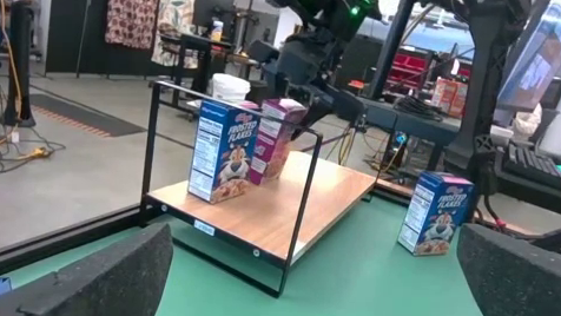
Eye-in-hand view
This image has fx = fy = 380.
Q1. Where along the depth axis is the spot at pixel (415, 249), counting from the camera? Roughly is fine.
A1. approx. 22 inches

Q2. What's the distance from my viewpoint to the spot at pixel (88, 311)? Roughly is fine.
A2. approx. 3 inches

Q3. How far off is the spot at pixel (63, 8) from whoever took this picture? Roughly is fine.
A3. approx. 154 inches

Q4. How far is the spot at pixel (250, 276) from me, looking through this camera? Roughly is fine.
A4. approx. 16 inches

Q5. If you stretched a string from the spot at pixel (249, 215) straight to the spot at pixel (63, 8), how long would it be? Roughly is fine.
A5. approx. 173 inches

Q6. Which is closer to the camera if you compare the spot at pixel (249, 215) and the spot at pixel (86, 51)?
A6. the spot at pixel (249, 215)

